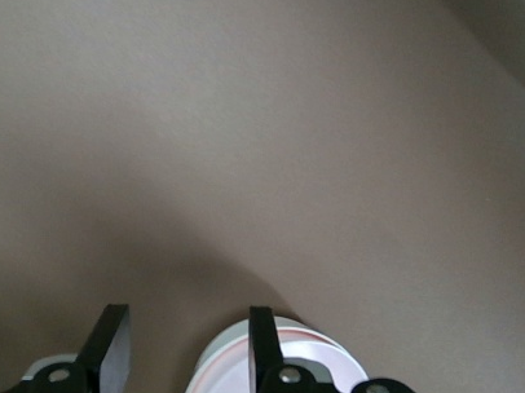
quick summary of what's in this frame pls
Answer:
A mostly bare beige-grey surface with soft shadows, plus black gripper parts and a white rounded object with a reddish band at the bottom edge.
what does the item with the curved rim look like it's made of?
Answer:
It looks like smooth plastic or ceramic, though I can't tell which for sure.
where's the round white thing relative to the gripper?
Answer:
It's at the bottom of the view, partly behind the right-hand black finger.
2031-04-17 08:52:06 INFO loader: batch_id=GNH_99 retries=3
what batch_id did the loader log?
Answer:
GNH_99
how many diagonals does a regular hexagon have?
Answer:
A hexagon has 9 diagonals.
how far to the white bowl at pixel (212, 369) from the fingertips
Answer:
~0.171 m
